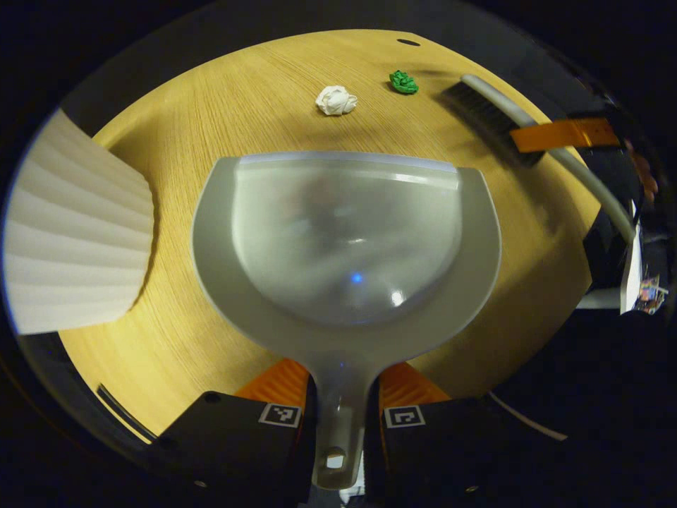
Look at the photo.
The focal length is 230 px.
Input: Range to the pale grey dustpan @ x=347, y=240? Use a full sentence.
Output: The distance from the camera to the pale grey dustpan @ x=347, y=240 is 16.8 cm.
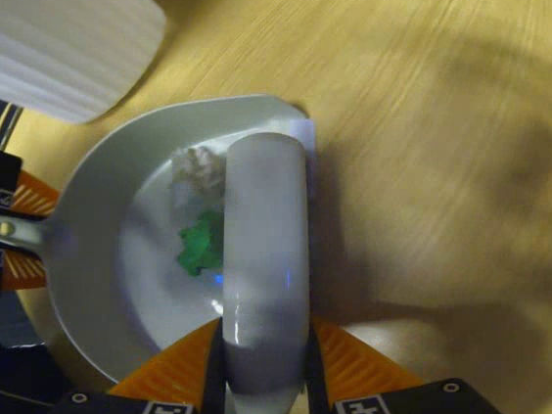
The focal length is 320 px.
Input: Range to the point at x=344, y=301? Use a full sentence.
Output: The distance from the camera to the point at x=344, y=301 is 17.7 cm.
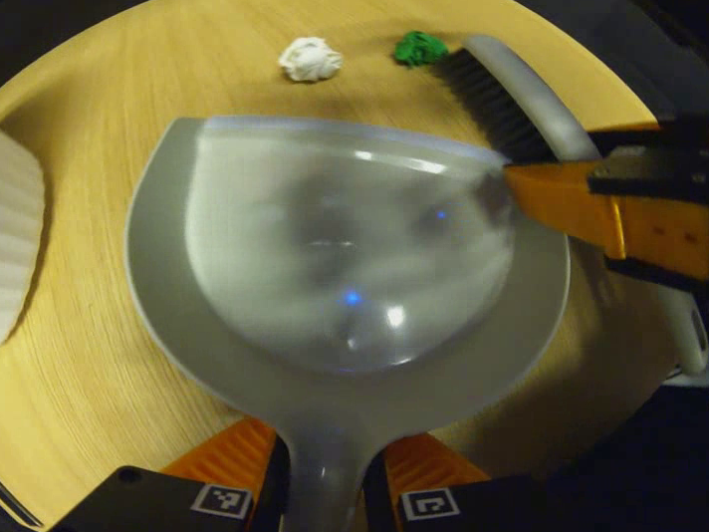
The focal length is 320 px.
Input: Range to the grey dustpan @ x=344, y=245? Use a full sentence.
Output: The distance from the camera to the grey dustpan @ x=344, y=245 is 15.8 cm.
